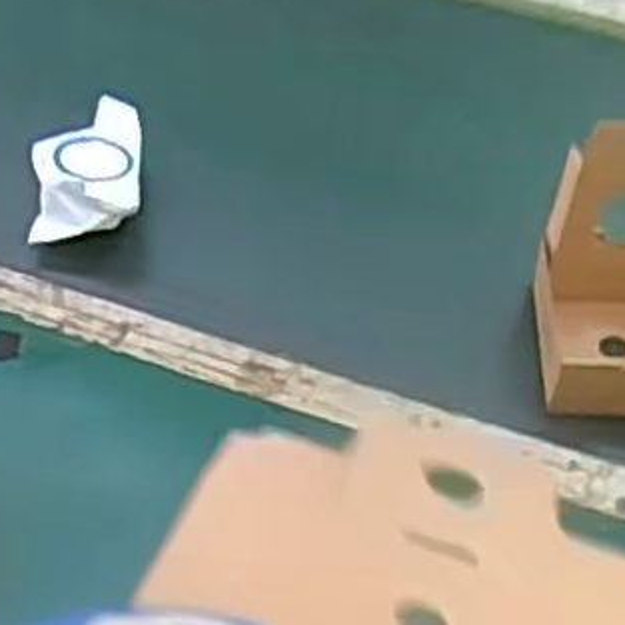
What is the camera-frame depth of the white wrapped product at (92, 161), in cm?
88.2
